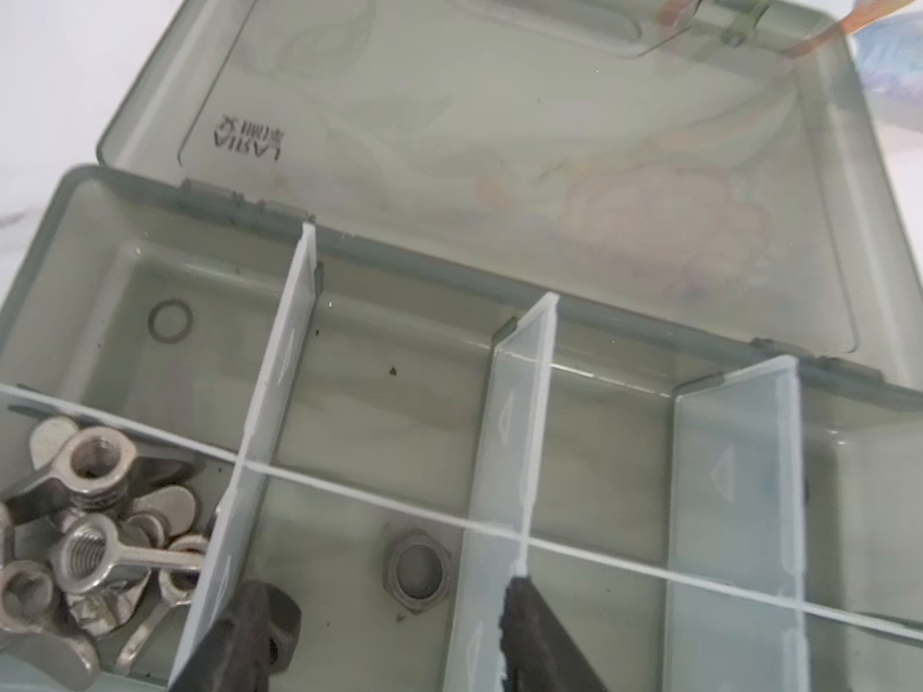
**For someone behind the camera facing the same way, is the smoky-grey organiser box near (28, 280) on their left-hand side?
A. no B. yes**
B

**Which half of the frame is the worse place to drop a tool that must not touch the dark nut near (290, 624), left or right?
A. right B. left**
B

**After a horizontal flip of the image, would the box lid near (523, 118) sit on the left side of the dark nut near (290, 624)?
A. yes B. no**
A

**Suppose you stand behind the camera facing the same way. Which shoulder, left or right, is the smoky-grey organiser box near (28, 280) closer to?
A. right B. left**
B

